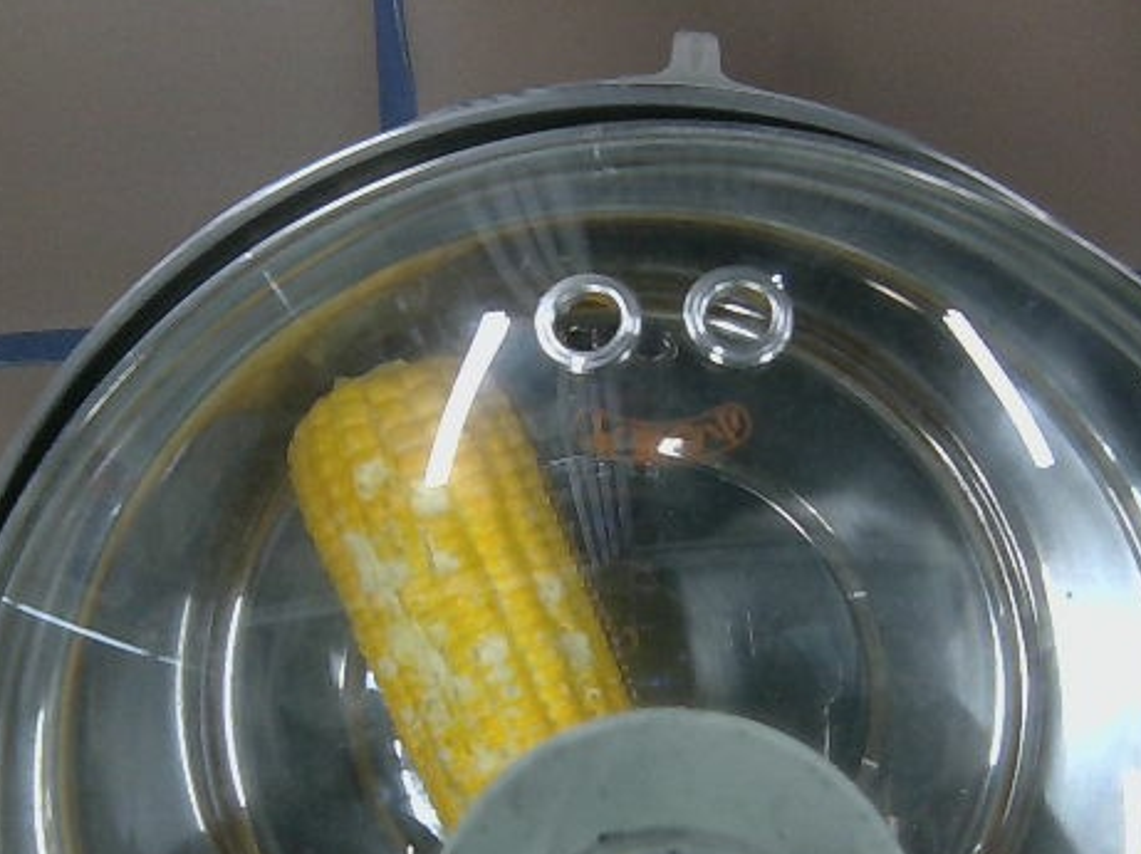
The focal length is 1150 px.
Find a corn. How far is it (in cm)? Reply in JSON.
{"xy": [454, 568], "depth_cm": 22.5}
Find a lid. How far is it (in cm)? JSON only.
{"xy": [221, 753], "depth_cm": 23.7}
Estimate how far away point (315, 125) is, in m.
0.311
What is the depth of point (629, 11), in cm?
30.7
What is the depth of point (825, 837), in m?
0.151
